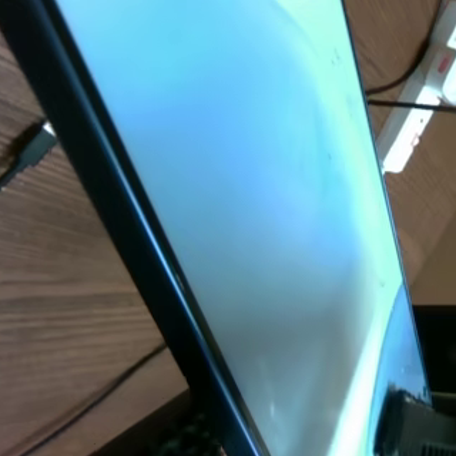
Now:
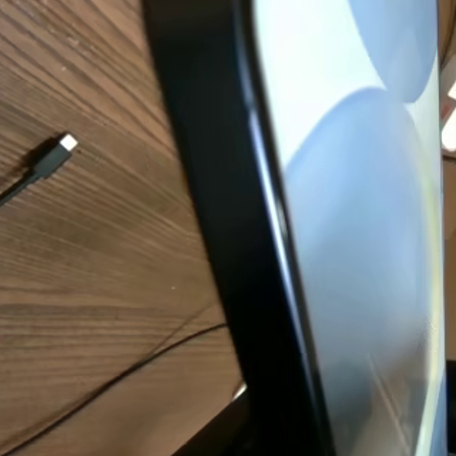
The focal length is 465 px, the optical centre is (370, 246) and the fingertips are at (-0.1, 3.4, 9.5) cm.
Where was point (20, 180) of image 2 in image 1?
[8, 170]
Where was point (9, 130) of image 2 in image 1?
out of view
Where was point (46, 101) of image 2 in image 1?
[22, 85]
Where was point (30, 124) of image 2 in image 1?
[9, 111]
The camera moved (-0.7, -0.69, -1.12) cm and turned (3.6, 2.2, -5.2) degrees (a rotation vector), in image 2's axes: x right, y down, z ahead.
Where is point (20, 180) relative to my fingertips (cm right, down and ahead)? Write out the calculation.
Same point in image 1: (8, 170)
Lens distortion: small
Without the rotation = (8, 170) rotated by (-3.6, -2.2, 5.2) degrees = (-10, 164)
Shift in x = -10 − 20 = -30 px
Pixels from centre = -10 − 370 = -380 px
Depth = (focal length × move right − pixels from centre × move ahead) ÷ shift = (465 × (-0.7) − (-380) × (-1.12)) ÷ (-30) = (-325.5 − 425.6) ÷ (-30) = -751.1 ÷ (-30) = 25.0 cm
Right of the camera ≈ -19.1 cm
Down from the camera ≈ -3.6 cm
From the fingertips = (right, down, depth) − fingertips = (-19.1, -3.6, 25.0) − (-0.1, 3.4, 9.5) = (-19.0, -7.0, 15.5) cm
Would closing now pinch that exact spot? no
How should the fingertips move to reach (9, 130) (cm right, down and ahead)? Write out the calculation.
Same point in image 1: out of view, so can't triangulate
Depth ≈ 23.3 cm
Right of the camera ≈ -18.4 cm
Down from the camera ≈ -5.9 cm
From the fingertips = (right, down, depth) − fingertips = (-18.4, -5.9, 23.3) − (-0.1, 3.4, 9.5) = (-18.3, -9.3, 13.8) cm
Would closing now pinch that exact spot? no
